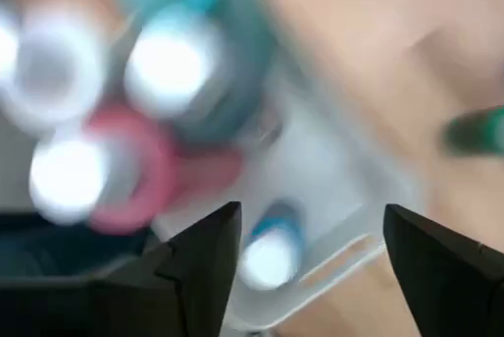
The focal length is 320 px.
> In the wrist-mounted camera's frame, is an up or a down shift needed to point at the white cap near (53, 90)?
up
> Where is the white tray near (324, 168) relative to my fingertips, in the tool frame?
right: 0.8 in, then down: 1.6 in, then forward: 5.8 in
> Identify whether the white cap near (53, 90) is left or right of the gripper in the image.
left
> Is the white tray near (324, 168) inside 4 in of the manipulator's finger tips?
no
